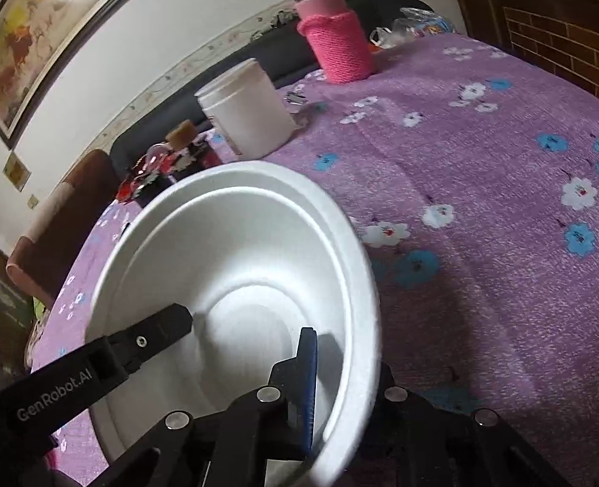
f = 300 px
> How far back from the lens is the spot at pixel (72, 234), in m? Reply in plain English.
Measured from the camera, the spot at pixel (72, 234) is 1.231 m away.
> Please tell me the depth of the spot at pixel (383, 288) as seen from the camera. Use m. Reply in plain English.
From the lens, the spot at pixel (383, 288) is about 0.151 m away.
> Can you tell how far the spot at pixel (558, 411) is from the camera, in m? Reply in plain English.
From the viewpoint of this photo, the spot at pixel (558, 411) is 0.068 m away.
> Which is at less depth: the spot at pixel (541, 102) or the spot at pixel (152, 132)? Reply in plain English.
Between the spot at pixel (152, 132) and the spot at pixel (541, 102), the nearer to the camera turns out to be the spot at pixel (541, 102).
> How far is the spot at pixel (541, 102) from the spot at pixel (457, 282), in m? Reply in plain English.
Straight-line distance, the spot at pixel (541, 102) to the spot at pixel (457, 282): 0.193 m.
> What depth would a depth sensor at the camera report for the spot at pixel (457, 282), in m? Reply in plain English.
The spot at pixel (457, 282) appears at a camera distance of 0.131 m.
